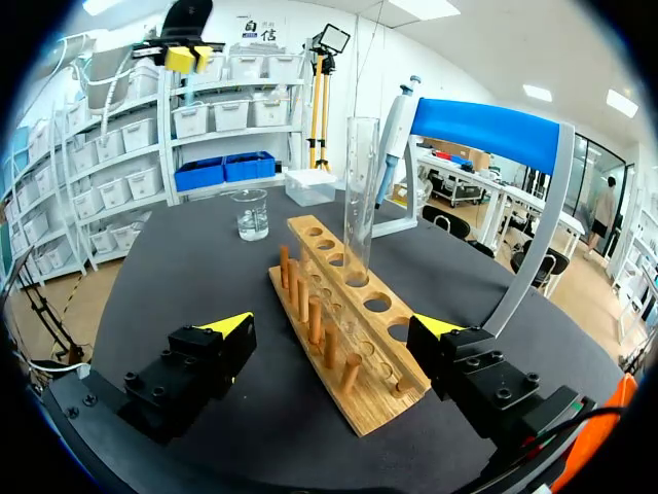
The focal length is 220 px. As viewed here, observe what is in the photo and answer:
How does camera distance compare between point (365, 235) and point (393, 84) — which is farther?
point (393, 84)

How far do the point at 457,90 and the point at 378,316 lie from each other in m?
4.575

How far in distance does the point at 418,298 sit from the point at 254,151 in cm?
224.4

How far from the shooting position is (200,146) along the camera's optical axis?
1730 mm

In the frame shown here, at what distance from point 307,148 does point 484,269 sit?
1731mm

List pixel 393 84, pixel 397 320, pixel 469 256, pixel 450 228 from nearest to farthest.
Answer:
pixel 397 320 < pixel 469 256 < pixel 450 228 < pixel 393 84

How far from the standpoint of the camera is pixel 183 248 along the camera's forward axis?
1.149ft

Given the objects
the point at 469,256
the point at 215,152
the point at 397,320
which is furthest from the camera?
the point at 215,152

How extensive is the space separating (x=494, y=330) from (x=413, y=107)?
32.6 centimetres

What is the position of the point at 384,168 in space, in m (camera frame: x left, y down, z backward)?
(-0.086, -0.123, -0.350)

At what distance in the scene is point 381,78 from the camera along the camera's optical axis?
7.336 feet

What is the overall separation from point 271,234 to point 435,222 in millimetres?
980

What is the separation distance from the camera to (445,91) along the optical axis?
276.3 cm

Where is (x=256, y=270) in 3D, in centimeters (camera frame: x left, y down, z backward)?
(11.7, 4.6, -31.6)

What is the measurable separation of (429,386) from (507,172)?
6131 mm

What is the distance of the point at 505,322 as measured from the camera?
0.576 feet

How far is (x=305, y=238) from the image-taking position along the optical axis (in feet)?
0.768

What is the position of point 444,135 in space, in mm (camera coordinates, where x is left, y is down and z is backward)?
(-154, -145, -247)

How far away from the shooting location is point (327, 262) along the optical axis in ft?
0.649

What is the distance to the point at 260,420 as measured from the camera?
5.14 inches

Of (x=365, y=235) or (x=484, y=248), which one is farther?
(x=484, y=248)

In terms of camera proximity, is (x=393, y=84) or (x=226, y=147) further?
(x=393, y=84)

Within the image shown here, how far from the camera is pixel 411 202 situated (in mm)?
437
